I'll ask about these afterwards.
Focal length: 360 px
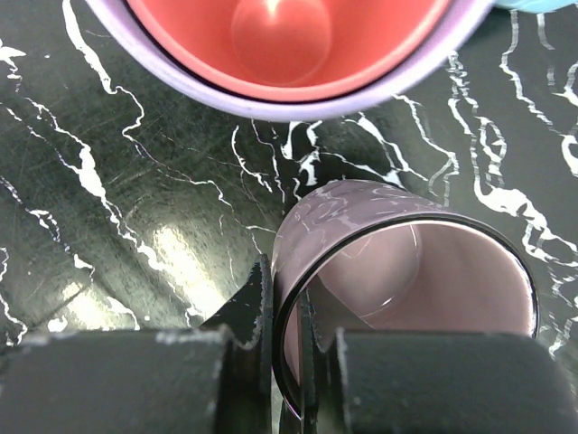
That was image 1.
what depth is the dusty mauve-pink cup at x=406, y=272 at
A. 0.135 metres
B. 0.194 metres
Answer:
B.
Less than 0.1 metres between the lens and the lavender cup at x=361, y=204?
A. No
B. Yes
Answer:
A.
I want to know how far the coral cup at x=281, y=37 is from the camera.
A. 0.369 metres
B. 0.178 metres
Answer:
B.
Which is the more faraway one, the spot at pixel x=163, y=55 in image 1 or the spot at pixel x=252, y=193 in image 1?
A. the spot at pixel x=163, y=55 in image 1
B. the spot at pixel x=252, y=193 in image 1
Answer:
B.
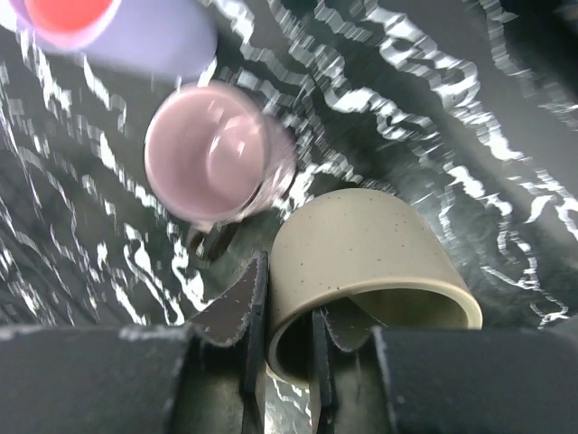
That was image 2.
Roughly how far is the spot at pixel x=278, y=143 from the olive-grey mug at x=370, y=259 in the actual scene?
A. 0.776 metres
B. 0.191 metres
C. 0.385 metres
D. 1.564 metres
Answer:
B.
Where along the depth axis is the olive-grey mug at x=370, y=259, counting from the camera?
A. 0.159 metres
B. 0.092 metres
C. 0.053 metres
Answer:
B.
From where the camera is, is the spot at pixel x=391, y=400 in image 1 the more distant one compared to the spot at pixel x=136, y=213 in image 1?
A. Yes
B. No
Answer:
B.
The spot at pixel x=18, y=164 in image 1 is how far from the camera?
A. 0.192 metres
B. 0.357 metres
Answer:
A.
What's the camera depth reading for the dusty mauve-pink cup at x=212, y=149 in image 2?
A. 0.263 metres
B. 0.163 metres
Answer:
A.
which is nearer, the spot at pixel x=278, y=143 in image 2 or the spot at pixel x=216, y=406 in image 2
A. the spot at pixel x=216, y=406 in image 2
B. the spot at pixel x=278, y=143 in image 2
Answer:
A.
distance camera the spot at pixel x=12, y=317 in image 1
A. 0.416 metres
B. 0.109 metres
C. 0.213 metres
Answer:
C.
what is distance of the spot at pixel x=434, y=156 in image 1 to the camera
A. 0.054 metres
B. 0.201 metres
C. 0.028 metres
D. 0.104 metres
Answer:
B.
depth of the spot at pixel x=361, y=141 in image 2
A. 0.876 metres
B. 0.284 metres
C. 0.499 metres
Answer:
B.
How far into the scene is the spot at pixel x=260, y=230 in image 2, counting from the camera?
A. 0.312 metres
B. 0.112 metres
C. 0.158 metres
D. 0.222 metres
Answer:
A.
